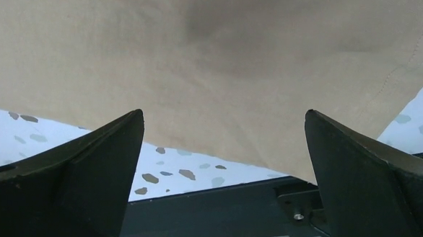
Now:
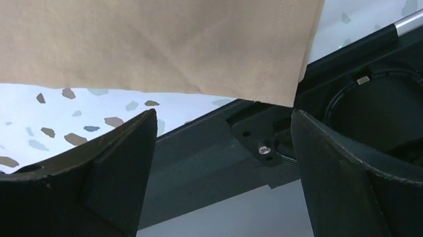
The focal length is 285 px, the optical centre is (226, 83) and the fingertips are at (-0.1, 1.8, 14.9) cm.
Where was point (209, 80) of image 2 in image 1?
[277, 161]
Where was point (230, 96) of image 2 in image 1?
[287, 173]
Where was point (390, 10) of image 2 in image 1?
out of view
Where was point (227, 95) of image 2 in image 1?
[285, 173]
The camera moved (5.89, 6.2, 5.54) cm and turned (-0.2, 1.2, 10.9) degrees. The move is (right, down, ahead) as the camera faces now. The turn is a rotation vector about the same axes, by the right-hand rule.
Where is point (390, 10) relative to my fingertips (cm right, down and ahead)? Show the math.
Same point in image 1: out of view, so can't triangulate
Depth ~ 17.1 cm
Right of the camera = (x - centre x) * depth / focal length = (390 - 226) * 17.1 / 285 = 9.8 cm
Down from the camera = (y - centre y) * depth / focal length = (10 - 83) * 17.1 / 285 = -4.4 cm
From the fingertips = (right, down, depth) - fingertips = (9.8, -4.4, 17.1) - (-0.1, 1.8, 14.9) = (9.9, -6.2, 2.2) cm
If I closed now, would that point be between the fingertips? no
